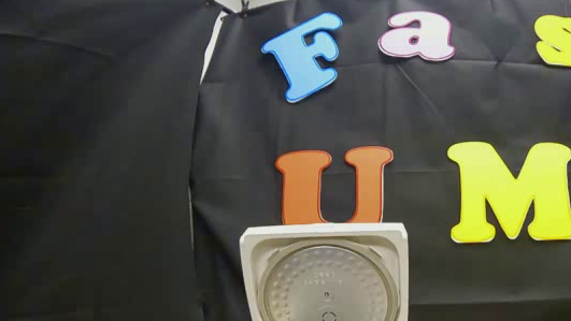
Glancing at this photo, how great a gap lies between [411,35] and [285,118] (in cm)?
48.3

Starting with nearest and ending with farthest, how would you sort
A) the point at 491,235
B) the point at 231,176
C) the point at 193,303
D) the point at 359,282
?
the point at 359,282
the point at 491,235
the point at 193,303
the point at 231,176

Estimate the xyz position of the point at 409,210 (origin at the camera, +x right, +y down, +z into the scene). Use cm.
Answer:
(31.4, 14.4, 82.4)

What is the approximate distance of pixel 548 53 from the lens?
2.628 ft

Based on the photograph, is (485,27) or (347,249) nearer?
(347,249)

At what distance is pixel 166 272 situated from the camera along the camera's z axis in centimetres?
88.7

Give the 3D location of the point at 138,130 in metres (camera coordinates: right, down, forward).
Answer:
(-0.441, -0.125, 0.946)

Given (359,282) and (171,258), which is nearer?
(359,282)

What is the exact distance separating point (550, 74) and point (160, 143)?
116.0 cm

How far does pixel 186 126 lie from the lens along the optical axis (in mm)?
1082

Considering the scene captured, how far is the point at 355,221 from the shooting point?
867mm

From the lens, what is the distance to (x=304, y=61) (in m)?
1.09

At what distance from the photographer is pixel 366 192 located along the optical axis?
882mm

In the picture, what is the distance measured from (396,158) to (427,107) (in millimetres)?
192

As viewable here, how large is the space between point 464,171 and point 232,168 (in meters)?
0.67

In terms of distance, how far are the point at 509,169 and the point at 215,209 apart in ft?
2.77

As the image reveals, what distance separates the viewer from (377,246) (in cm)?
41.8

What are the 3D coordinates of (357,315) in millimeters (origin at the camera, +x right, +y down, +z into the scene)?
(89, 236, 412)

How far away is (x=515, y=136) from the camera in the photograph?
2.550ft

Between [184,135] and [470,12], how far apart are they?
3.281ft

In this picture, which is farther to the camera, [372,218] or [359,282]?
[372,218]

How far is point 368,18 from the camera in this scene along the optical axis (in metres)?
1.07

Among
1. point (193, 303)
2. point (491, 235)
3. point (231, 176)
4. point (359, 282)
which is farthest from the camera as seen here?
point (231, 176)
